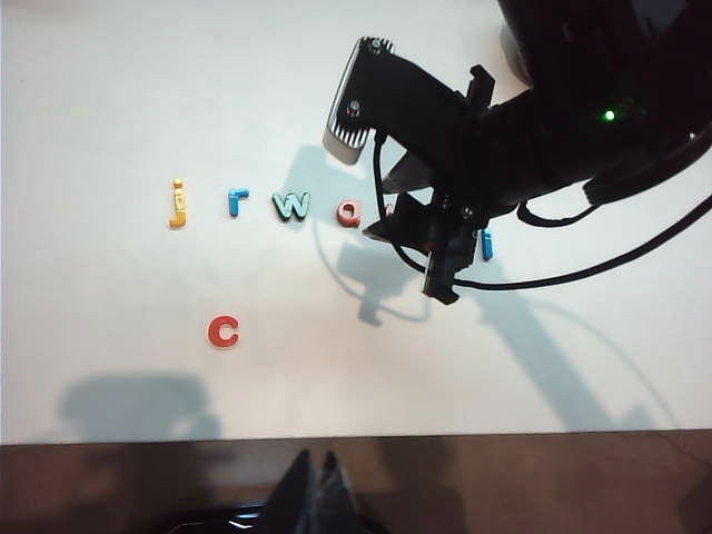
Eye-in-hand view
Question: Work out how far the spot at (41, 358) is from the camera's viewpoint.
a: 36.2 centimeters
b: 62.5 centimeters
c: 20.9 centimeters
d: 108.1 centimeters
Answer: a

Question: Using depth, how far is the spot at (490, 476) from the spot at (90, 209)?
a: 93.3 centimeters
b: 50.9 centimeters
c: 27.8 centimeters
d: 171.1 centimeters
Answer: a

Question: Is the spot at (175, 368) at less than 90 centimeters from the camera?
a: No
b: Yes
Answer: b

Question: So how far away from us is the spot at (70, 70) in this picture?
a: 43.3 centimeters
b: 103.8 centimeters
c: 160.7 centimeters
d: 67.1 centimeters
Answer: a

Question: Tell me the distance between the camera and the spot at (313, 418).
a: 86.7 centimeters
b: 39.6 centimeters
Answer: b

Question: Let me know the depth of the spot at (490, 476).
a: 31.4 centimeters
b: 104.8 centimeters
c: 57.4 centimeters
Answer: b

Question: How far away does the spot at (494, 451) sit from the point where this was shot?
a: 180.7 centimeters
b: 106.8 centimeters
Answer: b

